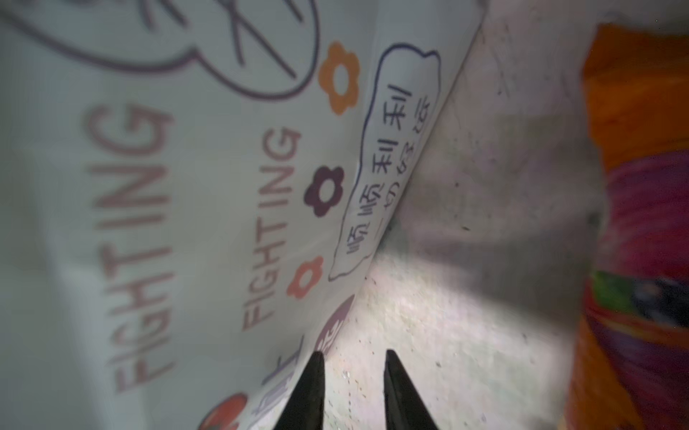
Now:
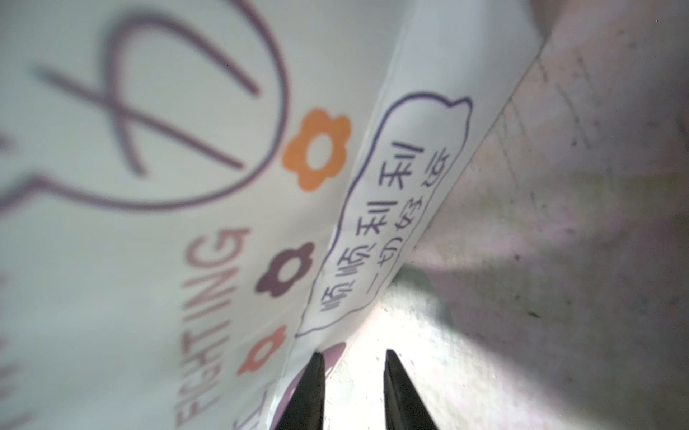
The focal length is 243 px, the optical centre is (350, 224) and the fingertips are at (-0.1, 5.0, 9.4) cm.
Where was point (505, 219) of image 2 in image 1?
[450, 154]
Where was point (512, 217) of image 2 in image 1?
[455, 153]
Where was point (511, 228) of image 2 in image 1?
[454, 161]
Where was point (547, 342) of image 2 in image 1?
[473, 248]
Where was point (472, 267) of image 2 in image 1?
[425, 196]
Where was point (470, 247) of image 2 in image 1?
[425, 179]
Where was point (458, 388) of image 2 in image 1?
[409, 298]
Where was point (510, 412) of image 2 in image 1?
[446, 309]
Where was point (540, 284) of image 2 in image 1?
[471, 204]
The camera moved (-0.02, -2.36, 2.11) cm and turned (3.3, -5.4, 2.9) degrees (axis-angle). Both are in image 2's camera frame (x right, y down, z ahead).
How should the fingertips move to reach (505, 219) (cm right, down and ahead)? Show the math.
Match in image 1: (450, 154)
Lens distortion: small, but non-square pixels can throw off triangulation
Depth by eye ≈ 8.3 cm
Right of the camera = (x − centre x) × depth ÷ focal length = (505 − 350) × 8.3 ÷ 243 = 5.3 cm
Down from the camera = (y − centre y) × depth ÷ focal length = (219 − 224) × 8.3 ÷ 243 = -0.2 cm
From the fingertips = (right, down, depth) − fingertips = (5.3, -0.2, 8.3) − (-0.1, 5.0, 9.4) = (5.4, -5.2, -1.1) cm
Between the fingers? no
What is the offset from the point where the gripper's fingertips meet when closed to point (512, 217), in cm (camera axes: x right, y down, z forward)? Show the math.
Match in image 1: (455, 153)
Lens distortion: small, but non-square pixels can throw off triangulation
Depth by eye ≈ 8.2 cm
Right of the camera = (x − centre x) × depth ÷ focal length = (512 − 350) × 8.2 ÷ 243 = 5.5 cm
Down from the camera = (y − centre y) × depth ÷ focal length = (217 − 224) × 8.2 ÷ 243 = -0.2 cm
From the fingertips = (right, down, depth) − fingertips = (5.5, -0.2, 8.2) − (-0.1, 5.0, 9.4) = (5.6, -5.2, -1.2) cm
Between the fingers? no
